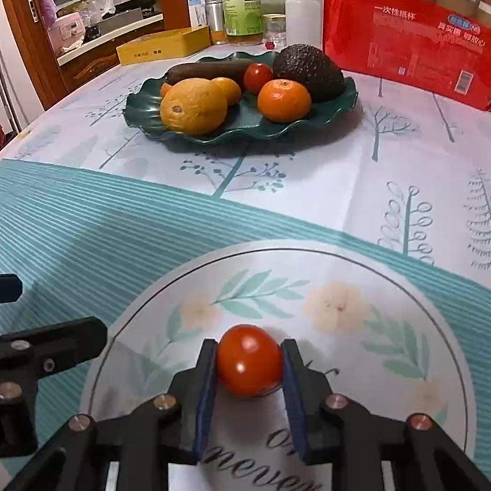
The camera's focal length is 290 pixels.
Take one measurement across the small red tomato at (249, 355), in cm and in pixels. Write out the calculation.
True size ≈ 3.0 cm
Opposite edges: (249, 324), (249, 397)
Size in the image = 397 − 324 = 73 px
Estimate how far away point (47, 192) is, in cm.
21.9
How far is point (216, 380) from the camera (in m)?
0.123
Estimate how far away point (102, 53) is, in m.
0.972
